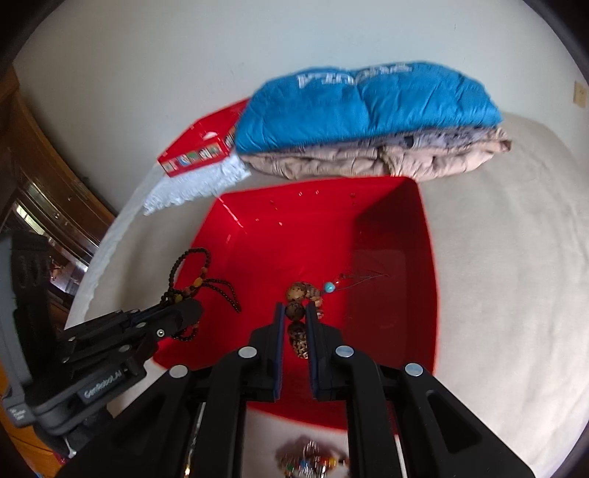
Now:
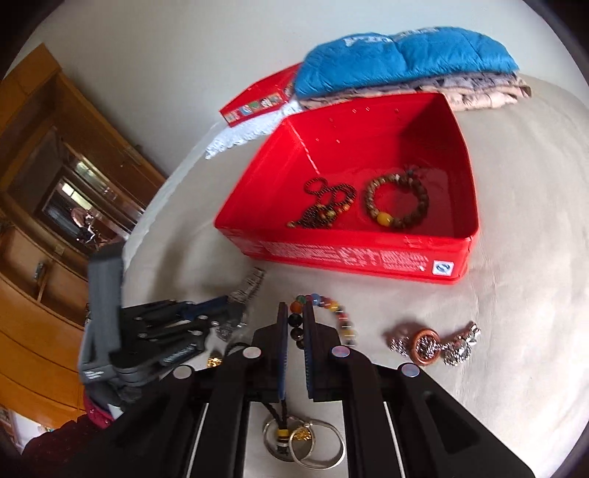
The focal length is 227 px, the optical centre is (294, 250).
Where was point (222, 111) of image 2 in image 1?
[159, 159]
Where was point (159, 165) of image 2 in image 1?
[107, 200]
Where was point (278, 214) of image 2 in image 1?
[216, 324]
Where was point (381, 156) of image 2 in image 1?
[330, 253]
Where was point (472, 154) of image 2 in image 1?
[439, 251]
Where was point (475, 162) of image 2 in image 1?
[442, 263]
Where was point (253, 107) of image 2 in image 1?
[191, 158]
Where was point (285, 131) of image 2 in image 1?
[219, 214]
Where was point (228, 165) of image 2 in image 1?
[164, 233]
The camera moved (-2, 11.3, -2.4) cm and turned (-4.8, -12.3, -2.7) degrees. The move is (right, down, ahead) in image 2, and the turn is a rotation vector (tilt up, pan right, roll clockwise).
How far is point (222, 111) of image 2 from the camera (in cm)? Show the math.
Same point in image 1: (159, 159)
Lens distortion: too large to triangulate
Estimated depth ~ 55.2 cm
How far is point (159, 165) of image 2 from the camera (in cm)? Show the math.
Same point in image 1: (107, 200)
Lens distortion: too large to triangulate
Estimated depth ~ 138.0 cm
